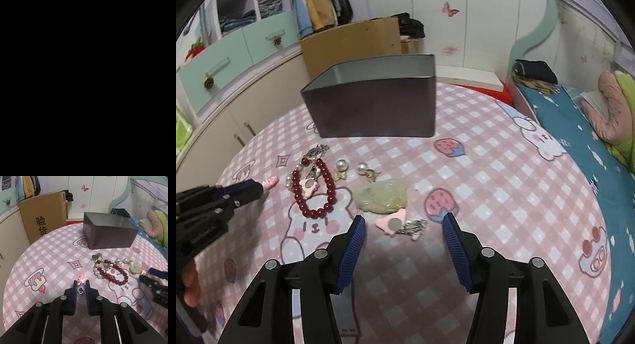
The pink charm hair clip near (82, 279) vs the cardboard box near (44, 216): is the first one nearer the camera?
yes
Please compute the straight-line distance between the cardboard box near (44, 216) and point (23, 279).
about 73.2 cm
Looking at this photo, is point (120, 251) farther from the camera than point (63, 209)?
no
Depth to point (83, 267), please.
about 16.5 cm
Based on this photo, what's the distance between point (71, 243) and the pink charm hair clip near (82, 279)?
about 10.9 cm
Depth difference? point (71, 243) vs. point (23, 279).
about 8.0 cm
